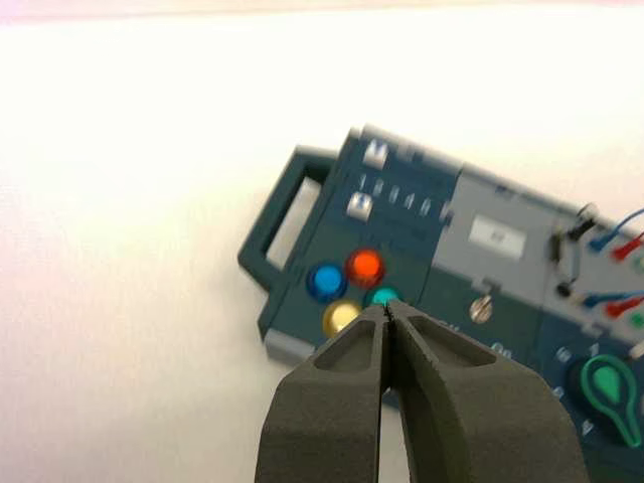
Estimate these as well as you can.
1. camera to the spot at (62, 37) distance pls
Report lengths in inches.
approx. 21.3 inches
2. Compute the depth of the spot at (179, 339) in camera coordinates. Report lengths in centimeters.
approx. 40.3 centimeters
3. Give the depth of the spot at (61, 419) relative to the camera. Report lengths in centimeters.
approx. 37.3 centimeters
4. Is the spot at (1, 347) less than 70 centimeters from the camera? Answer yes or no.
yes
